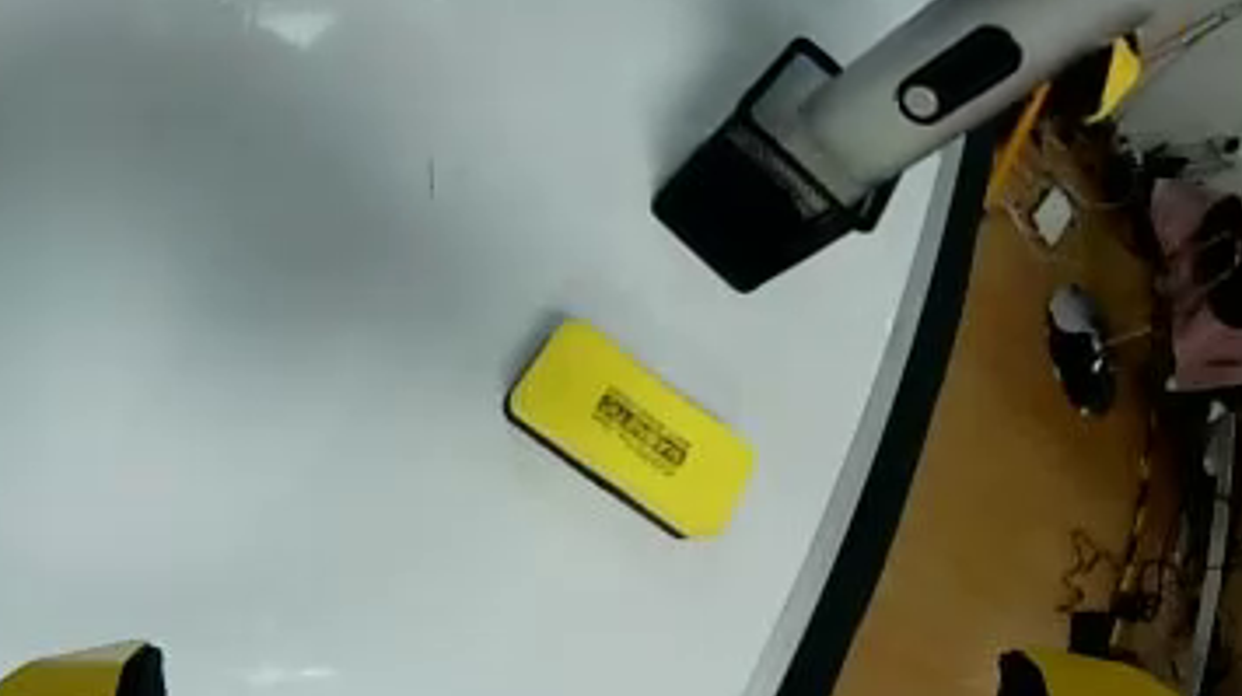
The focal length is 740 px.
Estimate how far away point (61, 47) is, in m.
0.29
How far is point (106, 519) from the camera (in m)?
0.25
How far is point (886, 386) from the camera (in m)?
0.40
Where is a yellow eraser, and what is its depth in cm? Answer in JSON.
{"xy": [582, 396], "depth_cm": 31.0}
